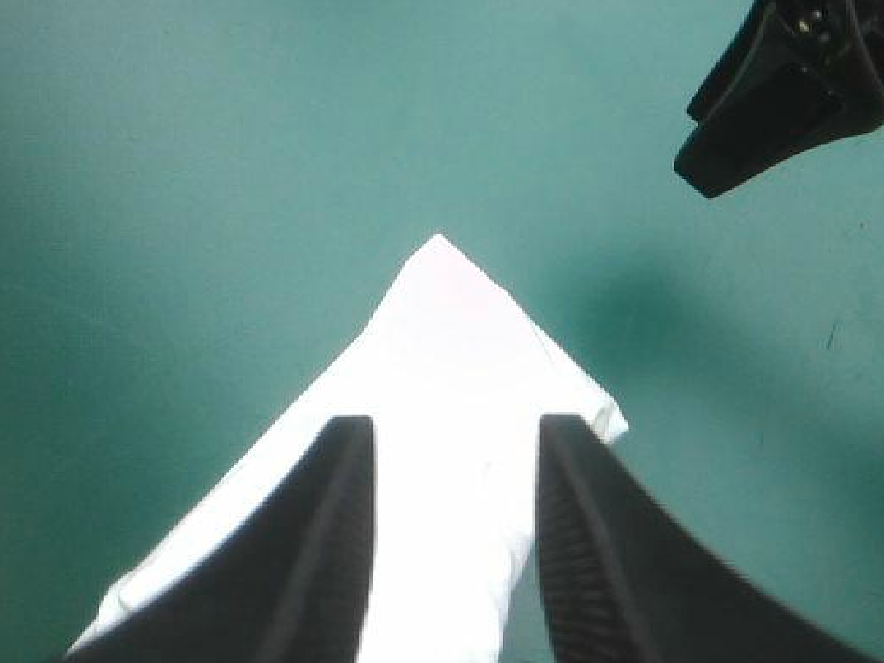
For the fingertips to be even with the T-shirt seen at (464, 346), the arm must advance 0.311 m.
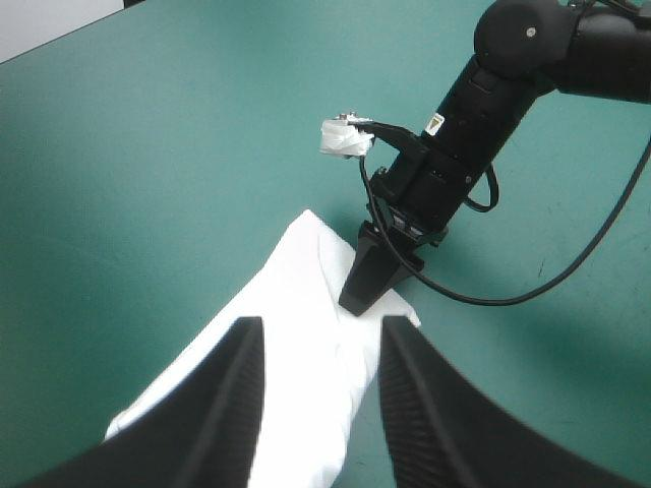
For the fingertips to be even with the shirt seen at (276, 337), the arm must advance 0.270 m.
